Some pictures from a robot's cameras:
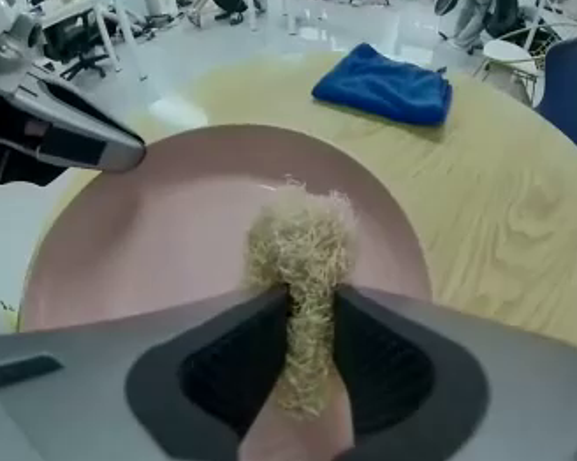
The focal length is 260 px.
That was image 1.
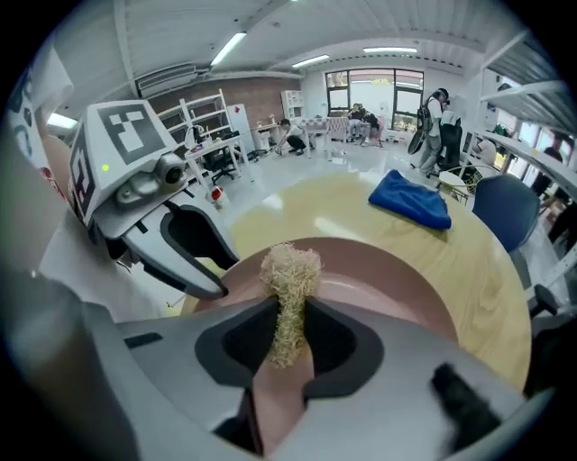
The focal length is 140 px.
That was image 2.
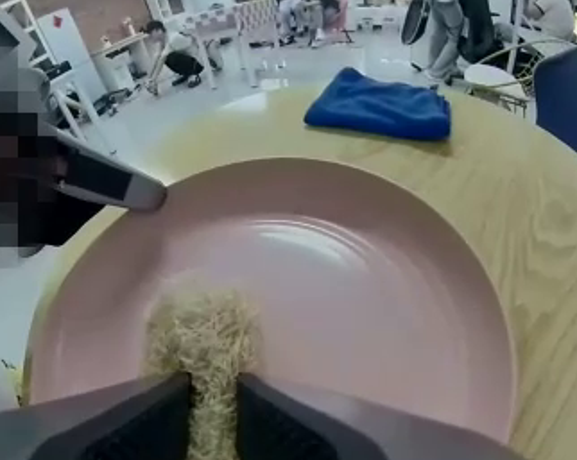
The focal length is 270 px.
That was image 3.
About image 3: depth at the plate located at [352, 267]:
17 cm
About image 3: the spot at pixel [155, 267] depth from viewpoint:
17 cm
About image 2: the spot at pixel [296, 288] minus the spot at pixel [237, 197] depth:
-181 cm
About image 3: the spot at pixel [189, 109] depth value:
239 cm
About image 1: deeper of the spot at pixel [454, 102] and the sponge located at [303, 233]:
the spot at pixel [454, 102]
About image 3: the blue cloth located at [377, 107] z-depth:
29 cm
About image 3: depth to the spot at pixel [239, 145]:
29 cm
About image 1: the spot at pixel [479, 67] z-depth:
173 cm
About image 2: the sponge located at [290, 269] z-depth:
11 cm
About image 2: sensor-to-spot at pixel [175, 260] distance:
9 cm
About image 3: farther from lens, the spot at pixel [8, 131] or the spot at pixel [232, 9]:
the spot at pixel [232, 9]
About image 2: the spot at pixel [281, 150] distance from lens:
313 cm
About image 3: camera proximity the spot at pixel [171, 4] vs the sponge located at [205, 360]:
the sponge located at [205, 360]
